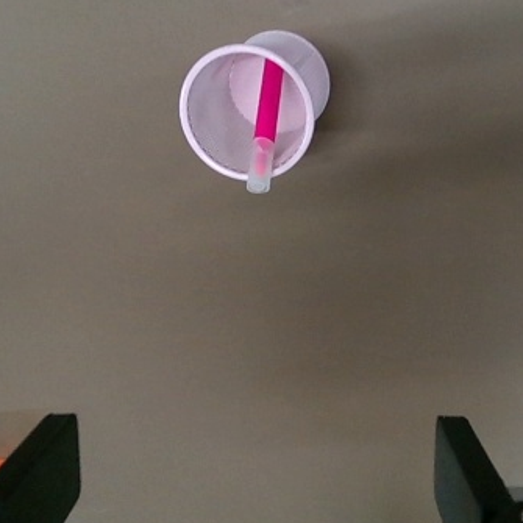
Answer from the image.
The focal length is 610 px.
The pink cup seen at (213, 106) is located 12.3 inches from the end effector's fingertips.
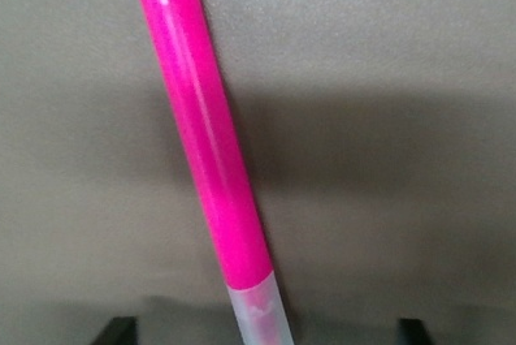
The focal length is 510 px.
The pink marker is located 2.3 inches from the end effector's fingertips.
